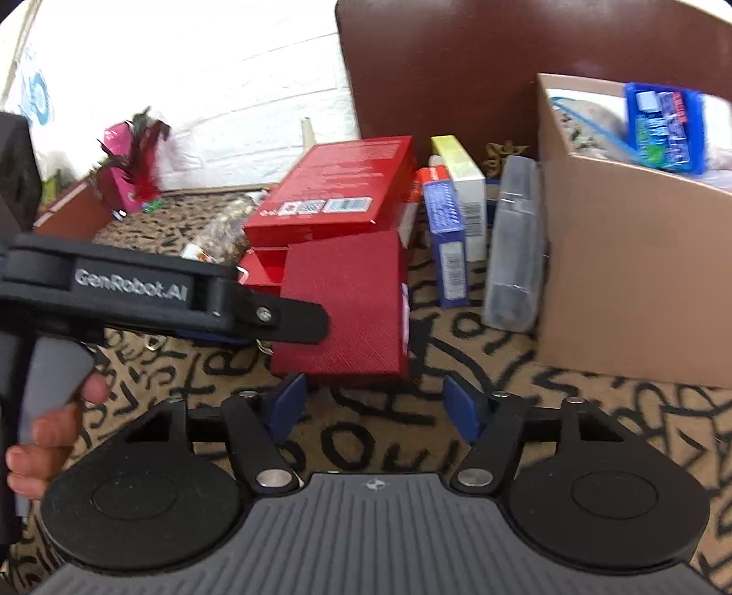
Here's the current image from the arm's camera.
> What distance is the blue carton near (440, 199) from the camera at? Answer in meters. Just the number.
0.200
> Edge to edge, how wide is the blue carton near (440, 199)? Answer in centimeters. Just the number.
1.9
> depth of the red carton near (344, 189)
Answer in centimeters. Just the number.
23.1
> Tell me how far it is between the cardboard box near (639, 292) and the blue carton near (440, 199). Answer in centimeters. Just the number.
12.6
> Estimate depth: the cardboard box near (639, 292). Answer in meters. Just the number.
0.113
